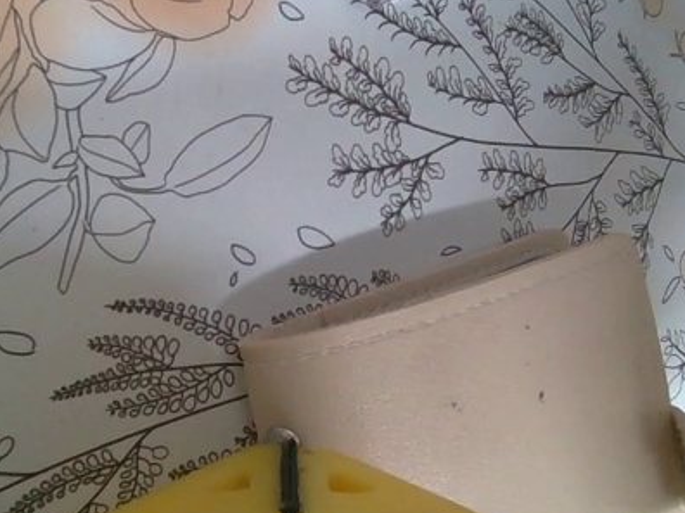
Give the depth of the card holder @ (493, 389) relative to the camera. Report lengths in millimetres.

106

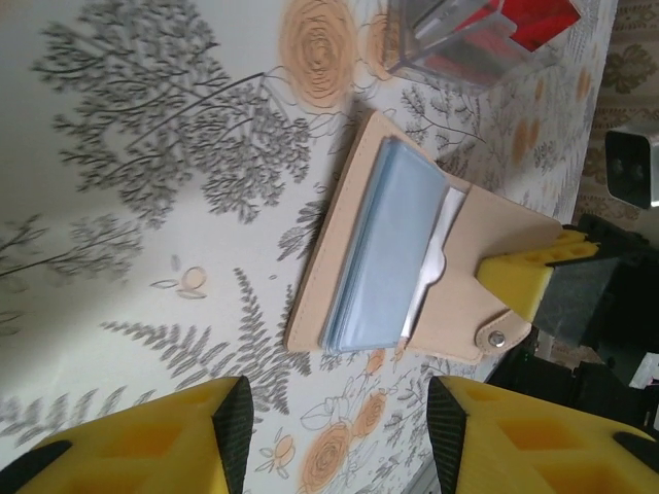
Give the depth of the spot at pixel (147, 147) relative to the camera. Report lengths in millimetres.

104

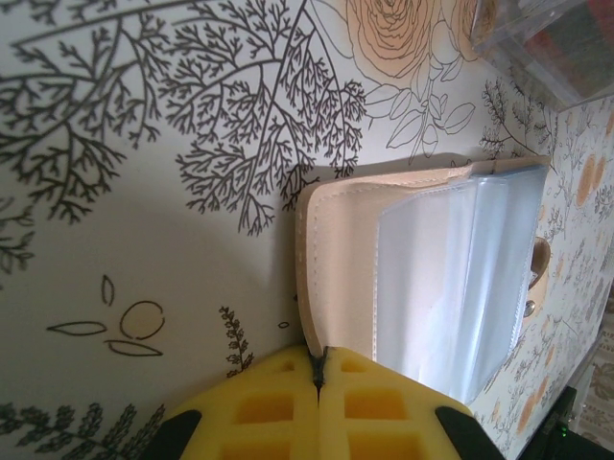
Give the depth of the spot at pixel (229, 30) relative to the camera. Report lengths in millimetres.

62

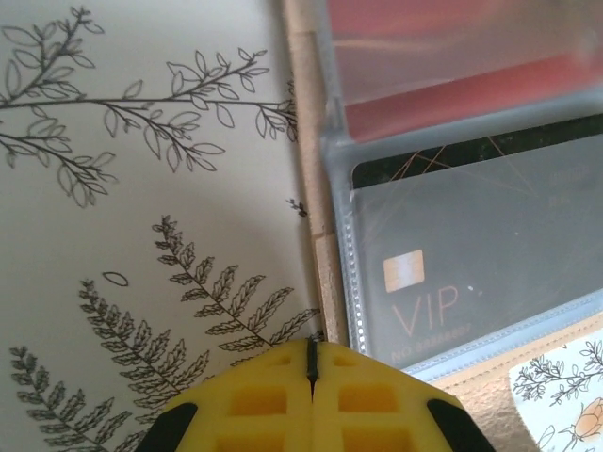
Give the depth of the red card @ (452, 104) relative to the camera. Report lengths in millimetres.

95

